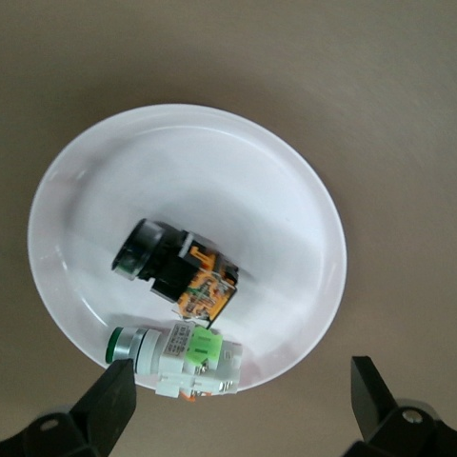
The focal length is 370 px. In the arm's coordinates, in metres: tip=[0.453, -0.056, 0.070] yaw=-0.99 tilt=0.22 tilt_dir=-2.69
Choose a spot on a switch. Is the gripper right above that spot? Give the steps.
Switch: at (173, 267)
Spot straight below the gripper: (251, 285)
Offset right in the picture ≈ -0.040 m
Offset up in the picture ≈ 0.027 m
Picture right, in the arm's axes = (cos(yaw), sin(yaw)) = (cos(-0.99), sin(-0.99)) = (0.549, -0.836)
Picture up, in the arm's axes = (-sin(yaw), cos(yaw)) = (0.836, 0.549)
Move = offset right · picture right + offset up · picture up = -0.040 · (0.549, -0.836) + 0.027 · (0.836, 0.549) = (0.001, 0.048) m
New position = tip + move = (0.453, -0.056) + (0.001, 0.048) = (0.454, -0.008) m
Distance to move = √(0.001² + 0.048²) = 0.048 m
Lined up (within 0.02 m)? 0.048 ≥ 0.02, so no
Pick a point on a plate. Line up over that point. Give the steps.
Plate: at (273, 189)
Spot straight below the gripper: (251, 285)
Offset right in the picture ≈ 0.015 m
Offset up in the picture ≈ 0.062 m
Picture right, in the arm's axes = (cos(yaw), sin(yaw)) = (cos(-0.99), sin(-0.99)) = (0.549, -0.836)
Picture up, in the arm's axes = (-sin(yaw), cos(yaw)) = (0.836, 0.549)
Move = offset right · picture right + offset up · picture up = 0.015 · (0.549, -0.836) + 0.062 · (0.836, 0.549) = (0.060, 0.021) m
New position = tip + move = (0.453, -0.056) + (0.060, 0.021) = (0.513, -0.035) m
Distance to move = √(0.060² + 0.021²) = 0.064 m
Lined up before the move (within 0.02 m)? 0.064 ≥ 0.02, so no
